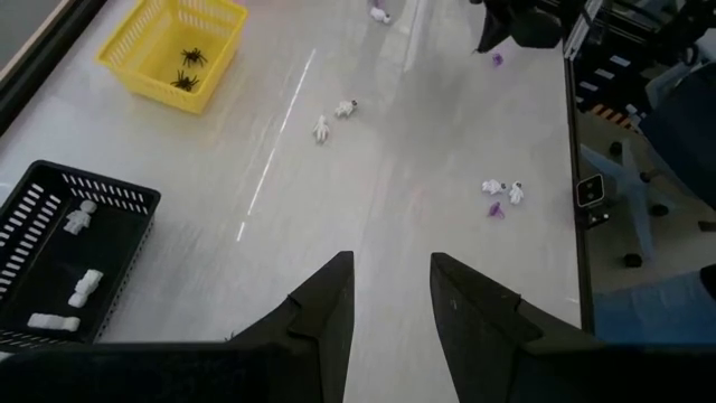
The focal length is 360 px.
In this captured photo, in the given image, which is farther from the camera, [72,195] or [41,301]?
[72,195]

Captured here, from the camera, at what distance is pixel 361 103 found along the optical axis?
0.514 metres

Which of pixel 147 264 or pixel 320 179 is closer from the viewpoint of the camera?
pixel 147 264

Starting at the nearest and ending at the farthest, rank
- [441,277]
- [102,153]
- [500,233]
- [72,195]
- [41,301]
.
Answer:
1. [441,277]
2. [41,301]
3. [72,195]
4. [102,153]
5. [500,233]

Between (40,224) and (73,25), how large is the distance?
10.15 inches

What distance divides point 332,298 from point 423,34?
0.619m

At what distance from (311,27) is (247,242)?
1.127 ft

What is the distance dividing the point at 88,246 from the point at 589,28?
2.808 ft

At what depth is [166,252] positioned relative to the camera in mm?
377

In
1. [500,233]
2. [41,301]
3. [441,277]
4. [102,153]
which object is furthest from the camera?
[500,233]

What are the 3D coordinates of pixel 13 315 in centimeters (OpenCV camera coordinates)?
(-30.7, 9.8, 31.8)

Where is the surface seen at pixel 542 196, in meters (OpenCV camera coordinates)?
(0.271, -0.013, 0.541)

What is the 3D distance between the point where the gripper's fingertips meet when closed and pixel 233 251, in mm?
324

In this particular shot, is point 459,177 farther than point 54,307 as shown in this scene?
Yes

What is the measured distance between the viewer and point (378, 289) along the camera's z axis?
0.422 meters

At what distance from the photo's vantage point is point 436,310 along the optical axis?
0.098 m

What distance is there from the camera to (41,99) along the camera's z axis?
40.1 centimetres

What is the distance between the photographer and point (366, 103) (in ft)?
1.694

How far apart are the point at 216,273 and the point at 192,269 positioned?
24mm

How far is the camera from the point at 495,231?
1.625 feet

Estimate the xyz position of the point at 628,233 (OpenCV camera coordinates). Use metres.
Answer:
(1.263, 0.135, 1.696)

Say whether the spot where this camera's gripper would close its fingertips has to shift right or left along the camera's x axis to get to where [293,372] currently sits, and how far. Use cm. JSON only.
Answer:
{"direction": "left", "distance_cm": 1.8}

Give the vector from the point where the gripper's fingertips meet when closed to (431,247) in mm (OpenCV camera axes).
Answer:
(79, 36, 350)

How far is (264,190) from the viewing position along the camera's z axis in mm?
430

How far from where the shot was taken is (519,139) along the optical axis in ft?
1.877

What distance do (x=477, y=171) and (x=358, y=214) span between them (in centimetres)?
19.6

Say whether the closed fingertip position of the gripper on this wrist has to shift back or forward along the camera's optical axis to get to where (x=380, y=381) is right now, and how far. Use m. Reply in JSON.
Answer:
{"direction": "forward", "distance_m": 0.276}
